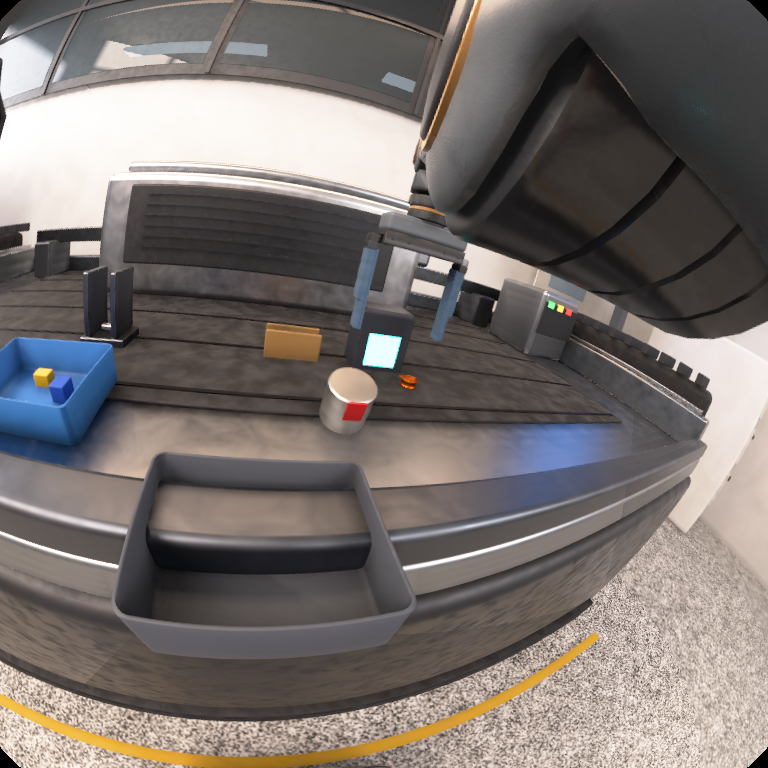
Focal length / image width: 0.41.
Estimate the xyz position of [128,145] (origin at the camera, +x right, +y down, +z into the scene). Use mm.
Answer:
(-1408, -1314, 988)

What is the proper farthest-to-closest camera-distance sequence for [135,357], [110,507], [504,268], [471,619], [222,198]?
[504,268]
[222,198]
[135,357]
[471,619]
[110,507]

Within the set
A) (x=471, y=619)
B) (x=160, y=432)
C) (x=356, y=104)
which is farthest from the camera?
(x=356, y=104)

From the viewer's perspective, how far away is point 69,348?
278 millimetres

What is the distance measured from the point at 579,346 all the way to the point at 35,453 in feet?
5.078

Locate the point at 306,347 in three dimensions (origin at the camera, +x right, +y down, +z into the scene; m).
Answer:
(-0.136, -0.064, 0.547)

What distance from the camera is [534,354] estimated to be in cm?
117.1

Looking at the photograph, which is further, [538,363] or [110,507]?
[538,363]

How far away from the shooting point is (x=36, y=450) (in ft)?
0.616

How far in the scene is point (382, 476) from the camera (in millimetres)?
342

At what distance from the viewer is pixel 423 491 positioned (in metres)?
0.260

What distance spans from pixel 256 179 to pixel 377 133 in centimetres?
118.2

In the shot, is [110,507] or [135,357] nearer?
[110,507]

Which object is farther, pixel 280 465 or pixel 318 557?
pixel 280 465

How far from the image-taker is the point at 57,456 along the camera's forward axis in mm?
199

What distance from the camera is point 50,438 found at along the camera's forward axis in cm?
20.2

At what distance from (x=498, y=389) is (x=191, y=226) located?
2.891ft

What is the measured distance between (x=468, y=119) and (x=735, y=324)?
0.260 ft

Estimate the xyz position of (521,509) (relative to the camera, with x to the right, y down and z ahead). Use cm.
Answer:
(12.8, 11.7, 26.2)

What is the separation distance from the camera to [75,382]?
0.288 meters

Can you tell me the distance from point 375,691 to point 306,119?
234.4 centimetres

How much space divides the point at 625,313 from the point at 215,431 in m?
2.391

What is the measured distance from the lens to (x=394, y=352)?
1.930 ft
